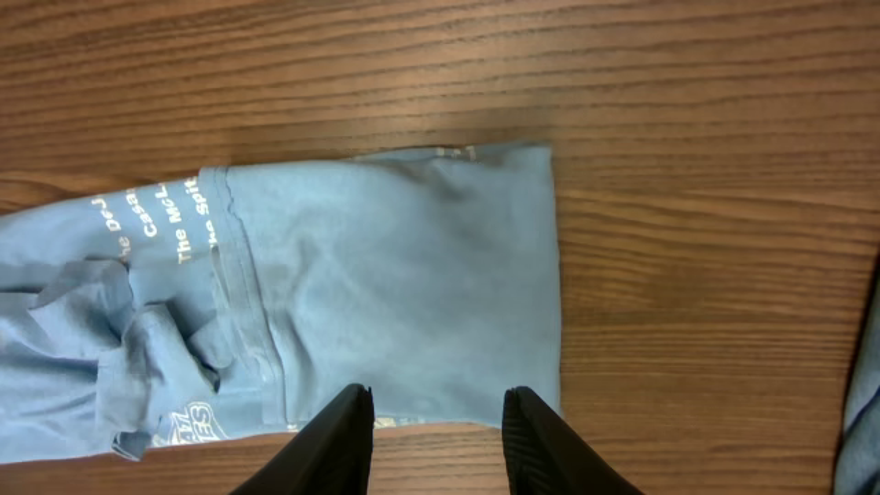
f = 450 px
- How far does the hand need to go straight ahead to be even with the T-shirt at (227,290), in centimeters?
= 16.0
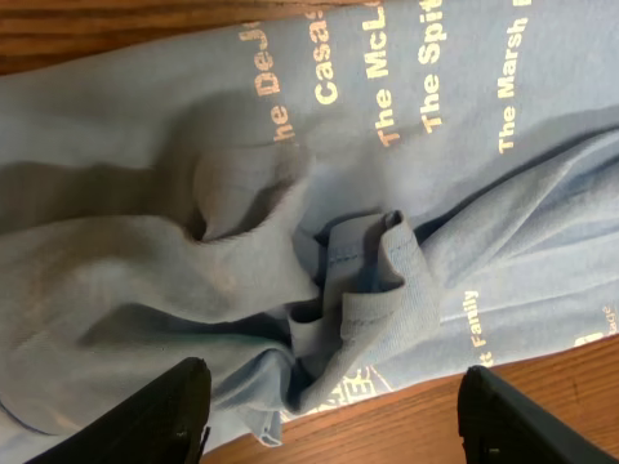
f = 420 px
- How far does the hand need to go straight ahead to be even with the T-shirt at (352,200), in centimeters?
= 9.0
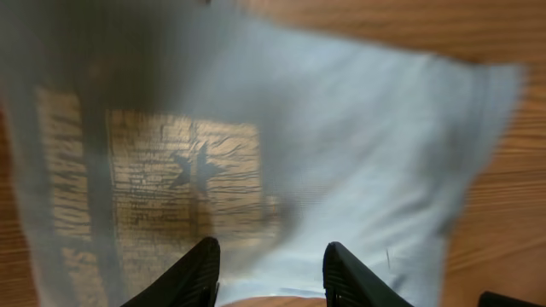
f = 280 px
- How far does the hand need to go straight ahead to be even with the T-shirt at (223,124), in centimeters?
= 7.2
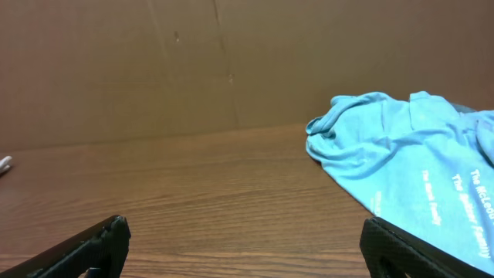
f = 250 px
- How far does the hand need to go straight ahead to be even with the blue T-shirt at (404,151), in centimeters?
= 25.2
